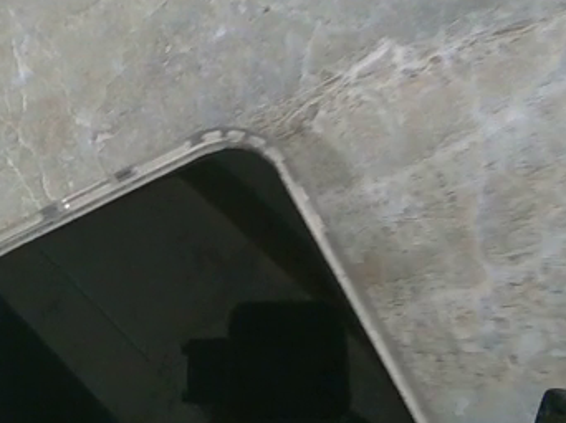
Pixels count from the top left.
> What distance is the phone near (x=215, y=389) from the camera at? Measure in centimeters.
~11.4 cm.
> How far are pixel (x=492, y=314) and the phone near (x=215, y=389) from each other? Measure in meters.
~0.055 m.
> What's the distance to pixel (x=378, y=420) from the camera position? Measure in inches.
~4.5 in.
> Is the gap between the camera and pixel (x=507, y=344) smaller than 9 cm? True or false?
False.
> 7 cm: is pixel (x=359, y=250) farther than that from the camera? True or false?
True.
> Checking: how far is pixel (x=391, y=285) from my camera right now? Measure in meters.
~0.130 m.
